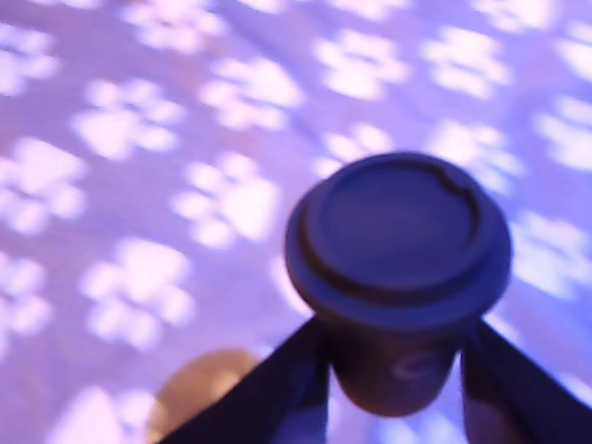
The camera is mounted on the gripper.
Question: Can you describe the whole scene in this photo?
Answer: A dark lidded cup is held between two dark gripper fingers above a surface covered with pale paw prints. The lighting gives everything a purple-blue tint, and the picture is rather blurry. A tan, rounded object is partly visible near the bottom edge.

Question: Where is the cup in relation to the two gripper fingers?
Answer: The cup is between the two gripper fingers.

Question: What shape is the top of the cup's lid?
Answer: The top of the lid is round.

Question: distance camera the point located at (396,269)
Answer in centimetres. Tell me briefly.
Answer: Somewhere near 9.9 cm.

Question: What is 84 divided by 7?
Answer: 84 divided by 7 is 12.

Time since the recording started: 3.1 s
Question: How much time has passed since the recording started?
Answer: 3.1 seconds

